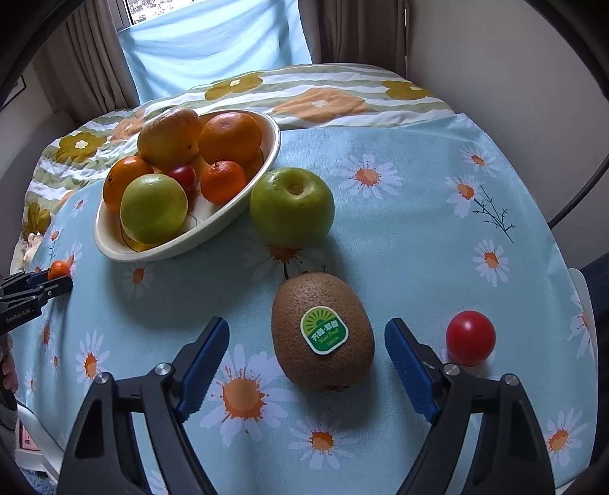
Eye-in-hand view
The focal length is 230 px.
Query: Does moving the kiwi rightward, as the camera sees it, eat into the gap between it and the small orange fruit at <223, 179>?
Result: No
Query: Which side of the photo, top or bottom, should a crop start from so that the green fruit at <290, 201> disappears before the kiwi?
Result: Top
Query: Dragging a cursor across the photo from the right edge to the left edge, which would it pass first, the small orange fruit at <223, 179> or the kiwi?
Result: The kiwi
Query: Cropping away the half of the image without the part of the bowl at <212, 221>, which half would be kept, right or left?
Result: Left
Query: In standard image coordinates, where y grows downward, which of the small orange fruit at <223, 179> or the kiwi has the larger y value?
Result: The kiwi
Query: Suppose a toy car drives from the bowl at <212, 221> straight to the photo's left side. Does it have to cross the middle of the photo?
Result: No
